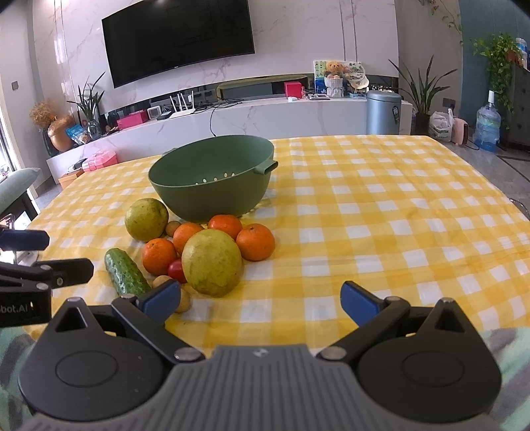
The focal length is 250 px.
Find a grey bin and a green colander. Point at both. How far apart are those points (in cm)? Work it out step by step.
Grey bin: pixel (383, 111), depth: about 135.1 cm
Green colander: pixel (188, 190), depth: about 28.6 cm
Offset in the image plane: about 110.9 cm
Depth offset = 135.1 - 28.6 = 106.5 cm
Straight-line distance = sqrt(offset in the image plane^2 + depth offset^2) = sqrt(110.9^2 + 106.5^2) = 153.8 cm
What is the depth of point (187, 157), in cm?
42.4
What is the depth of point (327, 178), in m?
0.427
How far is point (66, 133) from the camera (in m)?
1.695
